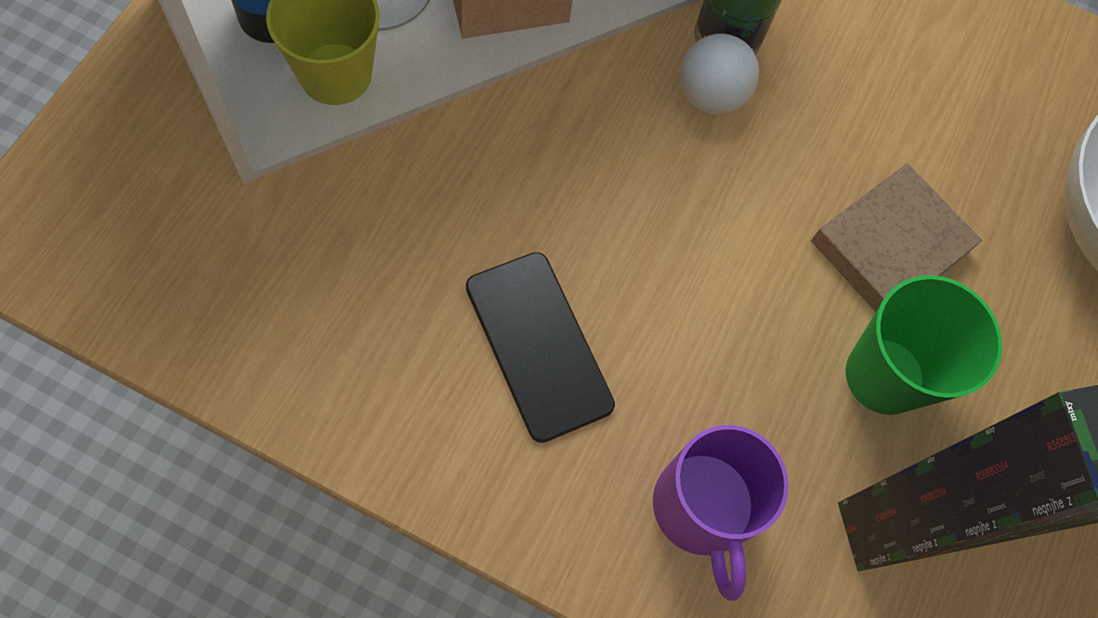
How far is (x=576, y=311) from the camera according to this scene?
0.824 metres

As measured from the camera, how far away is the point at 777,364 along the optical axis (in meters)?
0.822

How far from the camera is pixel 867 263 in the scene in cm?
83.1

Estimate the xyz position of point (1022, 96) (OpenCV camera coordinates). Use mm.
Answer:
(430, -193, 929)

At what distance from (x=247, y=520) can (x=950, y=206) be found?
3.908 ft

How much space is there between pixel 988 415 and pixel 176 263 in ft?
2.162

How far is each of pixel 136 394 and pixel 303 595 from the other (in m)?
0.434

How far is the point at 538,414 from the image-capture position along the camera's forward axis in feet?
2.572

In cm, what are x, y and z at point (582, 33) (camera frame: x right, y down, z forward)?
(2.9, -24.4, 90.4)

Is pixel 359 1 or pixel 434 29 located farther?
pixel 434 29

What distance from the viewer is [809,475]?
2.598 ft

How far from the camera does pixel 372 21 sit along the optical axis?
0.820 metres

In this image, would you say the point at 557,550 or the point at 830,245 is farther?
the point at 830,245

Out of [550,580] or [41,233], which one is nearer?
[550,580]

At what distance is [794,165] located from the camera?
887 millimetres

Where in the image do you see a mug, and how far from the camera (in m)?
(722, 497), 0.777 m

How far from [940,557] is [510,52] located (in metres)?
0.540

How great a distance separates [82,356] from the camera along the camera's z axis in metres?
0.782
